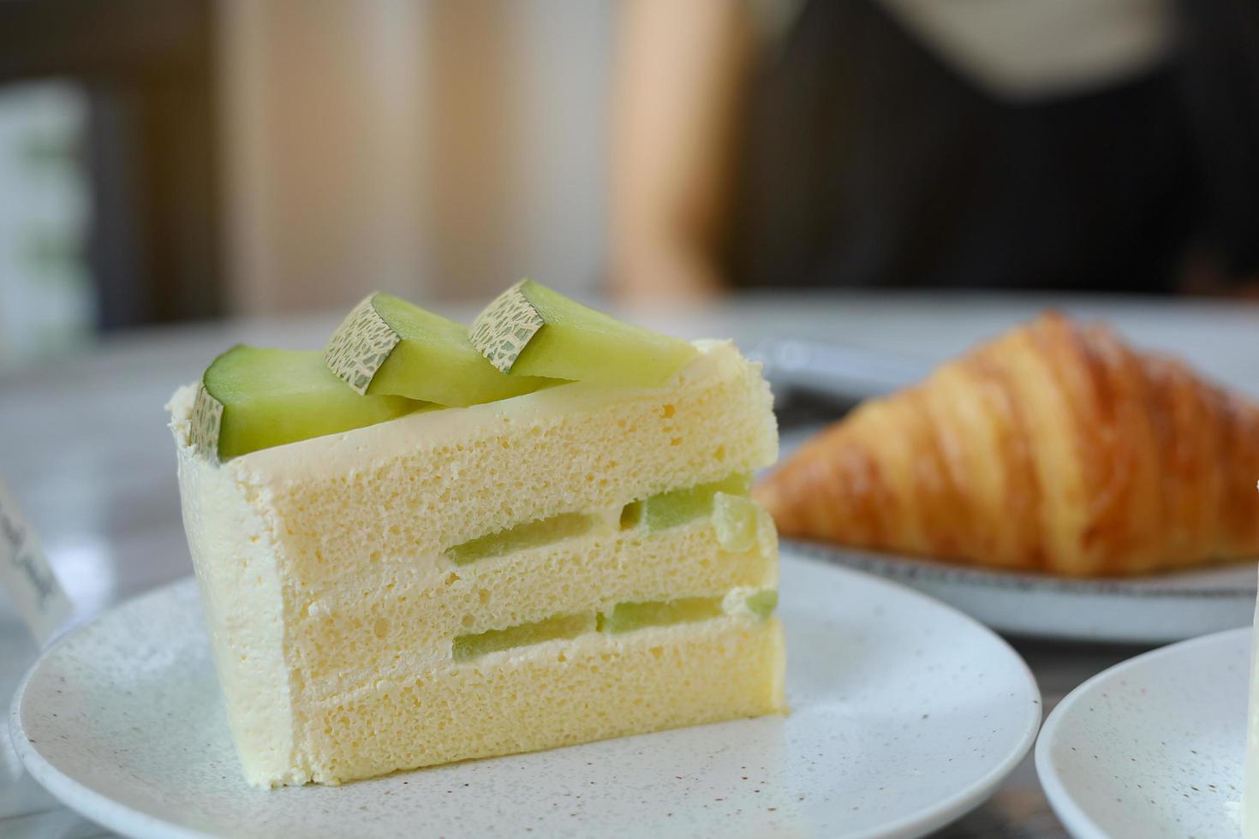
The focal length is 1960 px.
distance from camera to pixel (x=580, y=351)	0.369 metres.
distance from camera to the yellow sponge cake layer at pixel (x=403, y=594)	0.376 metres.
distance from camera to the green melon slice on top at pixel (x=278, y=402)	0.359 metres.
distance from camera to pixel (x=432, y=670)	0.383 metres.
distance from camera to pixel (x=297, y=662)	0.368 metres.
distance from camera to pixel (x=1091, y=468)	0.468 metres.
